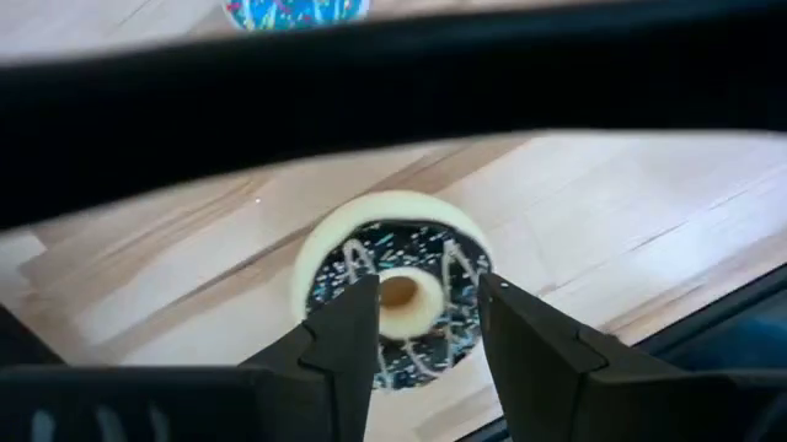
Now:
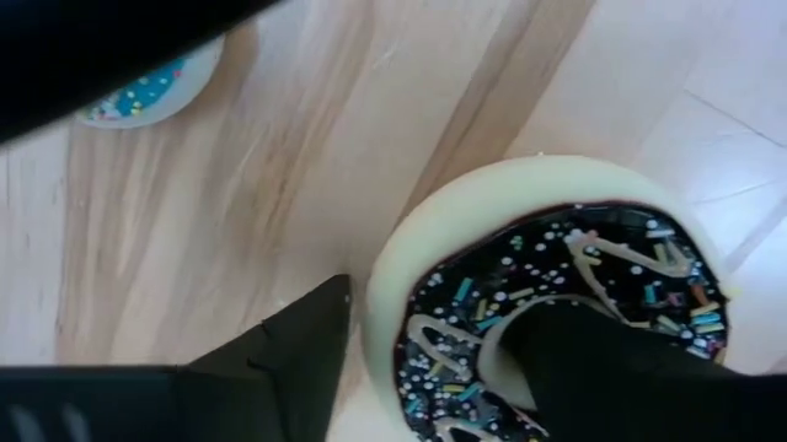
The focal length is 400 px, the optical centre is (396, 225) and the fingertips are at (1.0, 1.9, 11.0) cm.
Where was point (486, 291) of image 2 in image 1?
[395, 246]
